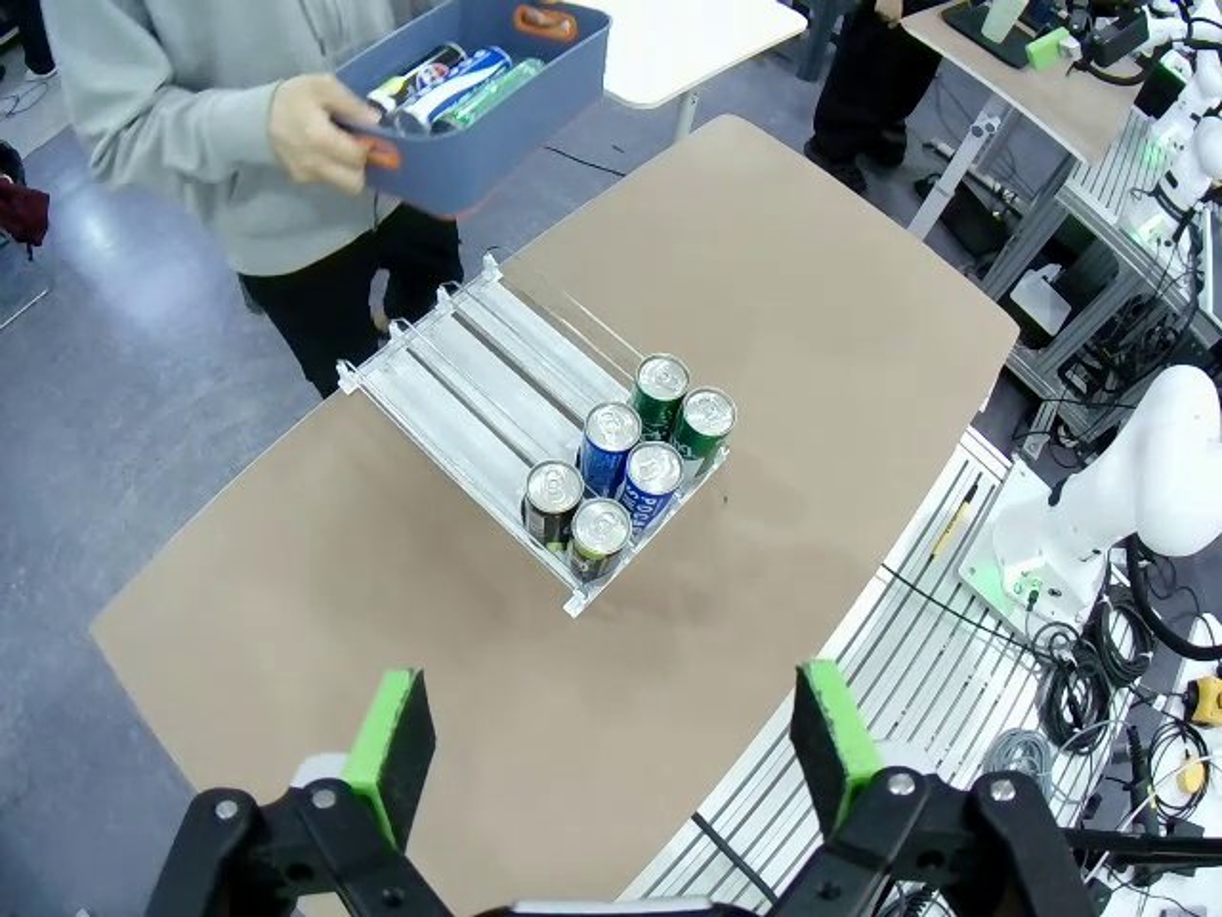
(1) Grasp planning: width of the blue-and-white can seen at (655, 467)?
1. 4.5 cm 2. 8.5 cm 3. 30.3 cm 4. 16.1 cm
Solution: 1
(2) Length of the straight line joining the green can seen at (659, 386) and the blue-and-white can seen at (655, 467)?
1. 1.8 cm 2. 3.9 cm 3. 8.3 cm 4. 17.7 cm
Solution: 3
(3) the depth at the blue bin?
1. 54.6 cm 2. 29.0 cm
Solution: 1
